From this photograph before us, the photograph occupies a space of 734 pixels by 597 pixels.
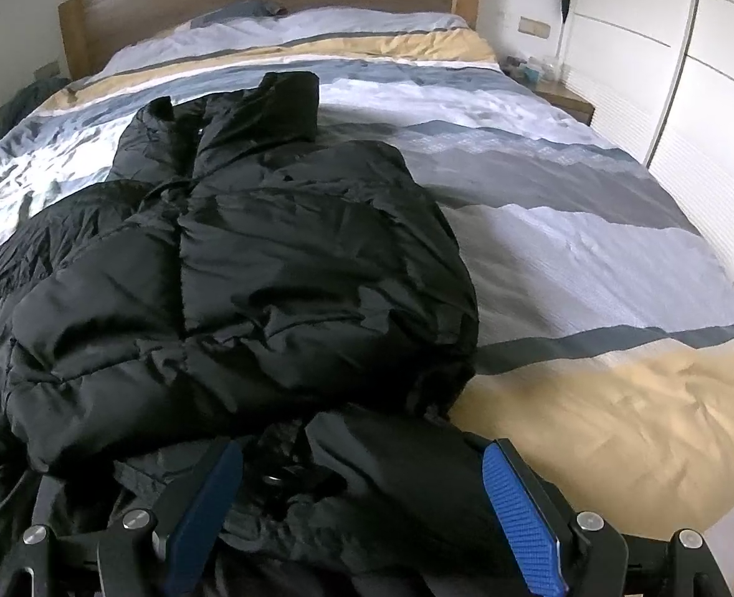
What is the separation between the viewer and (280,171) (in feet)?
0.969

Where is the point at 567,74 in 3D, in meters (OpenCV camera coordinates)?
(0.998, -1.160, 1.505)

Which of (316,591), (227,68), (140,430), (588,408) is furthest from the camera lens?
(227,68)

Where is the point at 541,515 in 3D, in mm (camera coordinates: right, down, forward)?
(39, 46, 68)

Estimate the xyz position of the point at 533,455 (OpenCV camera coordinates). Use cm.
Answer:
(10.7, 9.7, 21.4)

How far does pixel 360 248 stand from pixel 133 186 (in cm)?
30.8

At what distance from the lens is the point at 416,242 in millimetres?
234

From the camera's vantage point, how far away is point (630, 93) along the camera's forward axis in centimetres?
111.8

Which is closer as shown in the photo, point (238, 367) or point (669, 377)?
point (238, 367)

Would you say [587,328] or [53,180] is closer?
[587,328]

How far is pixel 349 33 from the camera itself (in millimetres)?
1102

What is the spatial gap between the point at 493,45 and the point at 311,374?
75.61 inches

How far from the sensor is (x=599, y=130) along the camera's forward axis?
1.376m

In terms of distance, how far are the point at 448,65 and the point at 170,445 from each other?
4.124ft

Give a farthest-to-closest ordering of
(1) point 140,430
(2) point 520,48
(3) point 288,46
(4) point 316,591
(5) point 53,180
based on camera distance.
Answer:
1. (2) point 520,48
2. (3) point 288,46
3. (5) point 53,180
4. (1) point 140,430
5. (4) point 316,591

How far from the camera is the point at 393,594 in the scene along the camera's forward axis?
0.403ft

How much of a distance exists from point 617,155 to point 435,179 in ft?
1.542

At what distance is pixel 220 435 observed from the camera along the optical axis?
161 millimetres

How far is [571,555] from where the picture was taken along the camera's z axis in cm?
5.7

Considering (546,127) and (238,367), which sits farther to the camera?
(546,127)

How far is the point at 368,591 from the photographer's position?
123mm

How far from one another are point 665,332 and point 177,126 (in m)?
0.599

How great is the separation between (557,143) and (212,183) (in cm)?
57.3
